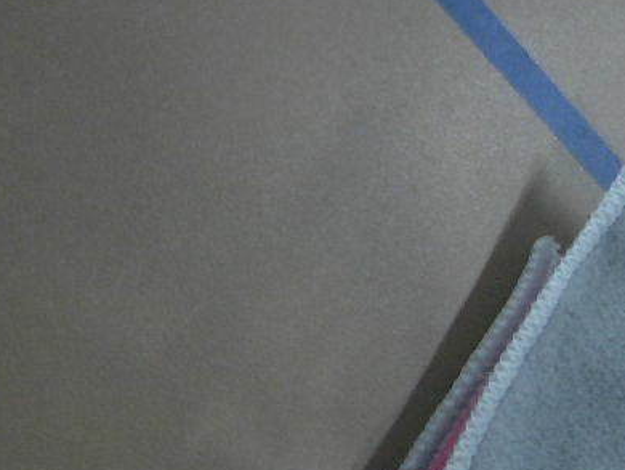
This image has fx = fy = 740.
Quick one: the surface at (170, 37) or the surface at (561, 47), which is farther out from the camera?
The surface at (561, 47)
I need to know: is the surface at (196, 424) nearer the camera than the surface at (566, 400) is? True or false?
True
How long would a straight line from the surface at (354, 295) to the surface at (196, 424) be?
4.3 centimeters
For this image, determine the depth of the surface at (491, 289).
18.3 centimeters
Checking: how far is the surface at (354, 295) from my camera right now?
16.9 centimeters
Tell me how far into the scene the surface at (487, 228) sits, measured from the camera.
18.3 centimeters
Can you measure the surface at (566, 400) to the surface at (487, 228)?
4.7 centimeters
